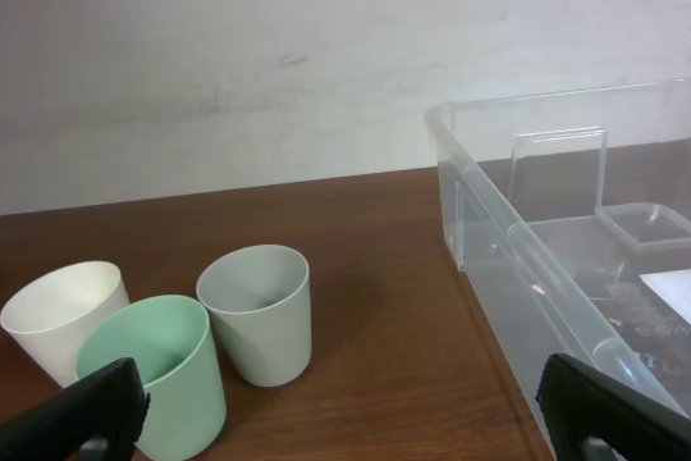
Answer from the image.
1. After exchanging the two side halves of this picture, would the right half contain the part of the container seen at (596, 183)? Format: JSON
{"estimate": "no"}
2. Suppose someone pokes the pale green cup seen at (156, 333) so it slides right in the picture; does it go away from the centre or toward the centre of the frame? Format: JSON
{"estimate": "toward the centre"}
